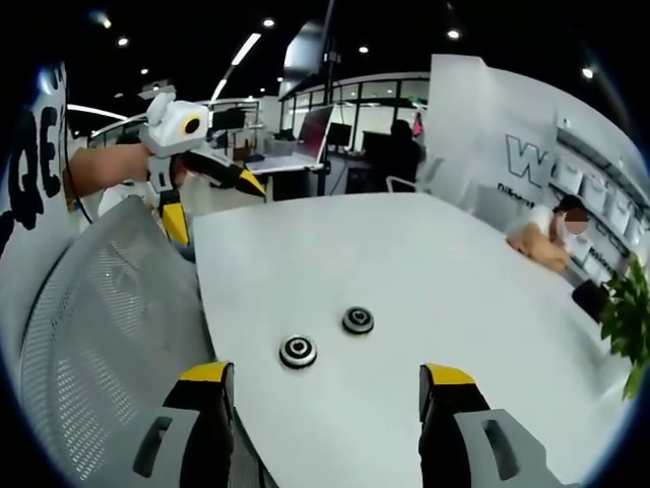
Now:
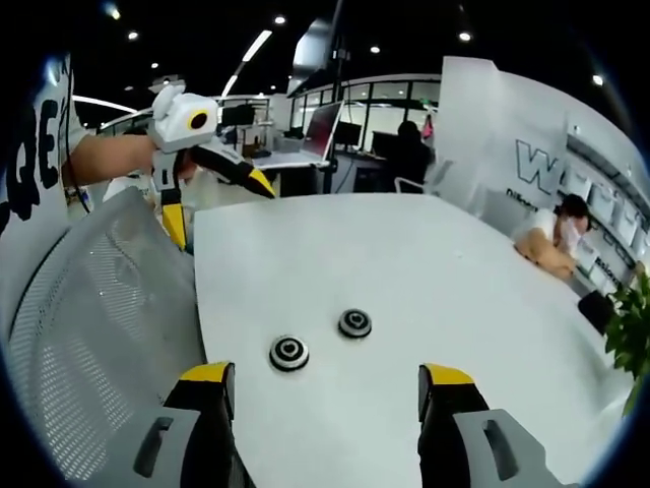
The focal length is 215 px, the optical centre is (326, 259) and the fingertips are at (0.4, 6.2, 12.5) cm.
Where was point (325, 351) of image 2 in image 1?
[331, 348]
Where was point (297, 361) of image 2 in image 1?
[306, 359]
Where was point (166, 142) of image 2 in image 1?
[161, 147]
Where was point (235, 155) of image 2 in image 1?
[224, 158]
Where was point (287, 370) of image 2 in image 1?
[297, 367]
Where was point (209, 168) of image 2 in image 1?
[201, 172]
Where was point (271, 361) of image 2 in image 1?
[281, 359]
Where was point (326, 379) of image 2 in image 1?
[332, 377]
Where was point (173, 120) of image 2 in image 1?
[167, 126]
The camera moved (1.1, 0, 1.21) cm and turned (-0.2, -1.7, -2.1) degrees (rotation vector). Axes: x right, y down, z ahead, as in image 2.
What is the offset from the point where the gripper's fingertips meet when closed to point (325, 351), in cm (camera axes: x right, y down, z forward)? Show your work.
Same point in image 1: (331, 348)
Lens distortion: small
Corrected for the turn = (331, 348) rotated by (0.2, 1.7, 2.1) degrees = (334, 347)
Shift in x = 334 - 325 = 9 px, too small to triangulate
Depth by eye ≈ 24.1 cm
Right of the camera ≈ -0.2 cm
Down from the camera ≈ 11.0 cm
Offset = (right, down, depth) - fingertips = (-0.2, 11.0, 24.1) - (0.4, 6.2, 12.5) = (-0.6, 4.8, 11.6) cm
Would closing now pinch that exact spot? no
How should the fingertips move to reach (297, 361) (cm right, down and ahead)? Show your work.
Same point in image 1: (306, 359)
Lens distortion: small
Corrected for the turn = (306, 359) rotated by (0.2, 1.7, 2.1) degrees = (309, 357)
Shift in x = 309 - 297 = 12 px
Pixels from centre = 309 - 326 = -17 px
Depth = (focal length * move right - pixels from centre * move ahead) / shift = (215 * 1.1 - (-17) * 1.21) / 12 = (236.5 - (-20.57)) / 12 = 257.07 / 12 = 21.4 cm
Right of the camera ≈ -3.2 cm
Down from the camera ≈ 11.1 cm
Offset = (right, down, depth) - fingertips = (-3.2, 11.1, 21.4) - (0.4, 6.2, 12.5) = (-3.6, 4.9, 8.9) cm
Would closing now pinch that exact spot? no
